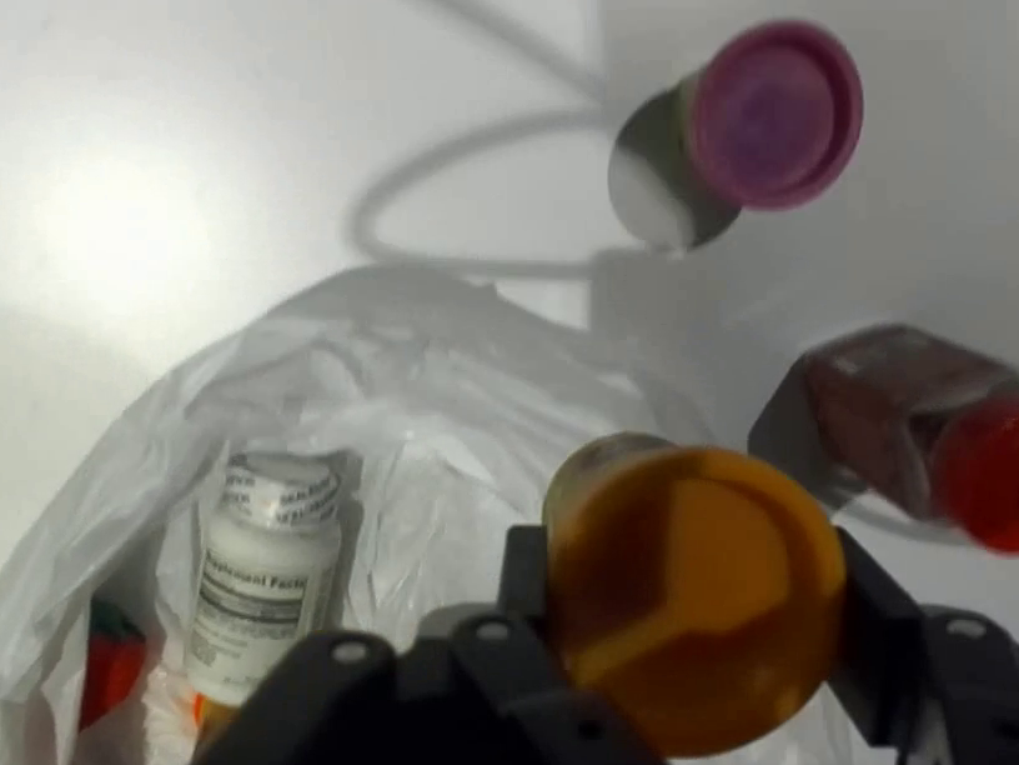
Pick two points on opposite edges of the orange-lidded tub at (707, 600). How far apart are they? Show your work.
Actual size ~ 4.9 cm
Edges: (694, 446), (694, 756)
Size in the image = 756 - 446 = 310 px
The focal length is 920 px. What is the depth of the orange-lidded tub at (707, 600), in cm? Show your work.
Distance = focal length * actual size / size in the image = 920 * 4.9 / 310 = 14.5 cm
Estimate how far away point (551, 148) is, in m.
0.315
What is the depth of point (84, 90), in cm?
29.3
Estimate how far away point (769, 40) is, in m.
0.248
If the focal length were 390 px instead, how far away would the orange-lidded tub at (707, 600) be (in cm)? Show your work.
Distance = focal length * actual size / size in the image = 390 * 4.9 / 310 = 6.2 cm
